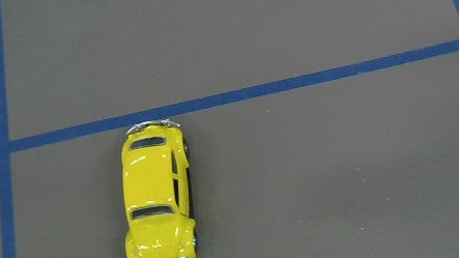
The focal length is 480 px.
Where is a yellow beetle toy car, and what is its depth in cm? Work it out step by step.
Pixel: (161, 239)
Edges: (124, 199), (189, 196)
Apparent size = √((189 − 124)² + (199 − 196)²) = 65 px
Physical size ≈ 4.4 cm
Distance from the camera = focal length × physical size / apparent size = 480 × 4.4 / 65 = 32.5 cm
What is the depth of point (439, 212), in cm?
34.6
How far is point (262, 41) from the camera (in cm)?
39.7
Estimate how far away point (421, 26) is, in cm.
39.8
